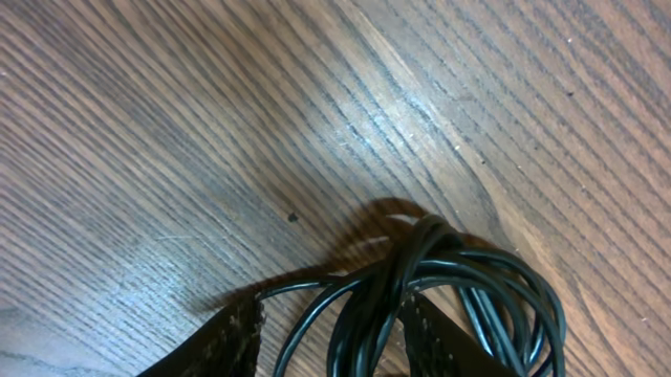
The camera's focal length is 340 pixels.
1. Report the depth value at the surface at (460, 281).
A. 57.1 centimetres B. 27.1 centimetres C. 12.8 centimetres D. 120.3 centimetres
C
2. Judging by depth only, is the surface at (640, 105) nearer to the viewer than the surface at (235, 24)?
A. Yes B. No
B
3. For this image, is the surface at (609, 211) less than 30 centimetres away from the camera?
A. No B. Yes
B
4. Could you estimate how far the surface at (65, 103) is from the camera?
A. 4.8 centimetres B. 3.2 centimetres C. 11.2 centimetres D. 7.4 centimetres
C
5. What's the depth to the surface at (157, 204)?
A. 4.0 centimetres B. 2.3 centimetres C. 12.3 centimetres D. 7.0 centimetres
C
6. how far away is the surface at (640, 105) from the surface at (609, 211)
A. 9.4 centimetres B. 4.6 centimetres C. 2.2 centimetres
B
7. Distance of the surface at (631, 294) relative to the surface at (157, 204)?
A. 21.4 centimetres B. 10.7 centimetres
A
